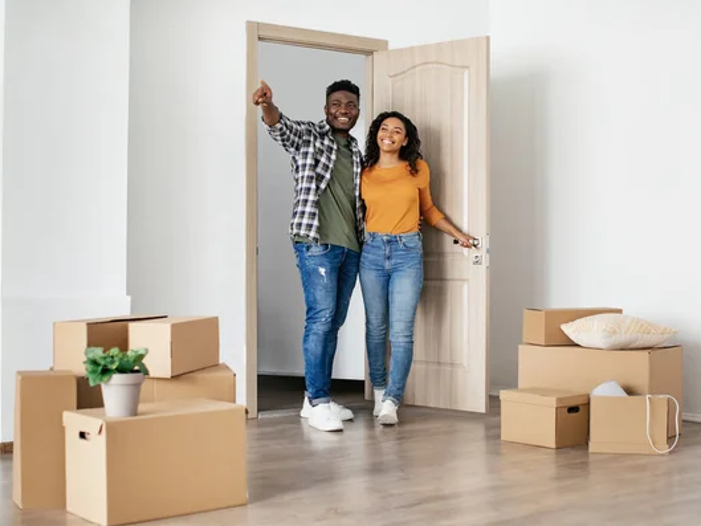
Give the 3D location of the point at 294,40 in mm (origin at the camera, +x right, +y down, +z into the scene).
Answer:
(-275, -1101, 4601)

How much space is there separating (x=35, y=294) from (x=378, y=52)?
2177mm

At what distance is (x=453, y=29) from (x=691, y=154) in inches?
61.2

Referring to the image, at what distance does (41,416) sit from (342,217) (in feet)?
6.27

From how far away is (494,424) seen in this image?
4179 mm

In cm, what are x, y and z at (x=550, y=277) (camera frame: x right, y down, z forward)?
(108, 8, 502)

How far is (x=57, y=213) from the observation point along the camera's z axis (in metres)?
3.76

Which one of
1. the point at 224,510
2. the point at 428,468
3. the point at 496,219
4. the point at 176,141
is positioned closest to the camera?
the point at 224,510

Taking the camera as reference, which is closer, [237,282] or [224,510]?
[224,510]

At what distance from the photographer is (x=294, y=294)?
20.0ft

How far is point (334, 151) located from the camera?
4.30 meters

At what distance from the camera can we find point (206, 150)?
4409 millimetres

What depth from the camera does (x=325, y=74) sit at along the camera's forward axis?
601 centimetres

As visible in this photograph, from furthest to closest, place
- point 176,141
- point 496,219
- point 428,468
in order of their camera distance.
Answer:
point 496,219, point 176,141, point 428,468

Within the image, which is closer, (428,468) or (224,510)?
(224,510)

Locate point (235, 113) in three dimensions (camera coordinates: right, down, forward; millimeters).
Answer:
(-554, -720, 4481)

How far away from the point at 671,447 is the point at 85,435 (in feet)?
7.35

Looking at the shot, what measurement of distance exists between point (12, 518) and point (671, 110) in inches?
133

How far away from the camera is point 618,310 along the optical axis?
13.8 feet

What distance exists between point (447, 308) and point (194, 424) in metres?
2.20

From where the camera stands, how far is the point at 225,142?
4.45 m

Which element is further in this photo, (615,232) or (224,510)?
(615,232)

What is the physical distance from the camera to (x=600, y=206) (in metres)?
4.74
